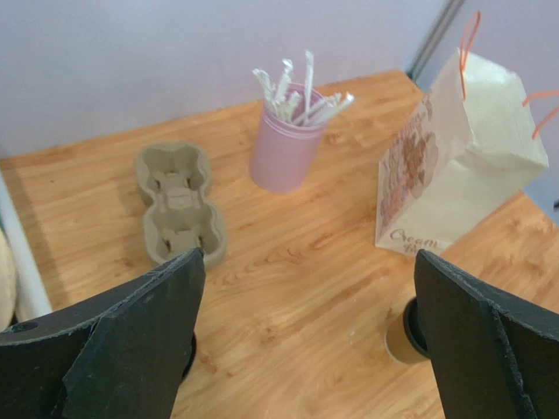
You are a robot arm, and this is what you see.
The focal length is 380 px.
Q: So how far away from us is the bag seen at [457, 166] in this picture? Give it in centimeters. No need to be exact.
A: 48
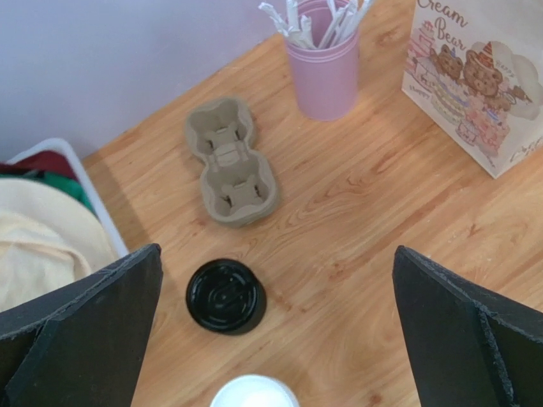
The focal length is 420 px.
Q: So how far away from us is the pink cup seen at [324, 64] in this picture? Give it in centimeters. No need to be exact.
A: 57
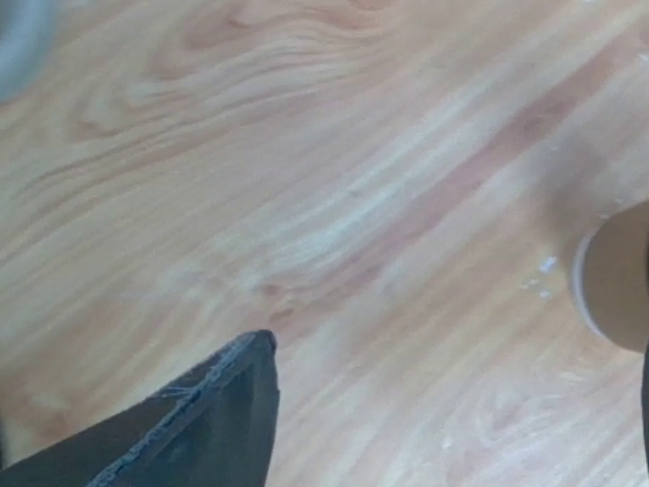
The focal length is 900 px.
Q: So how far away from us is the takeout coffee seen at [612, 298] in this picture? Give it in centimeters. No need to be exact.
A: 36
